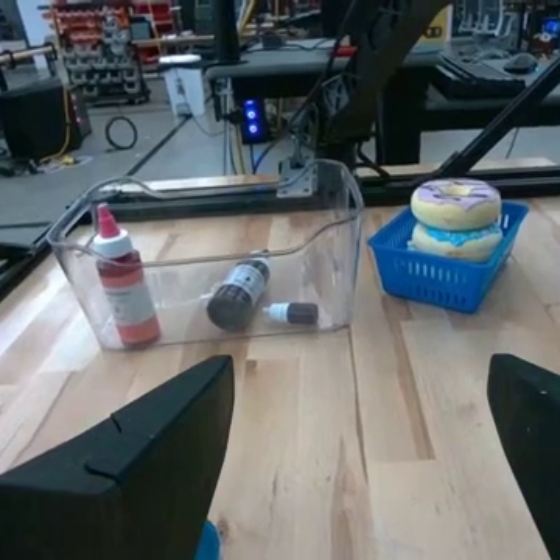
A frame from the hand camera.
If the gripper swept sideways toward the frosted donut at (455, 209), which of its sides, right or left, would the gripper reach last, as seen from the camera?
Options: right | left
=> right
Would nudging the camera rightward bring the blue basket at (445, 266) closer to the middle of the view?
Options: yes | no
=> yes
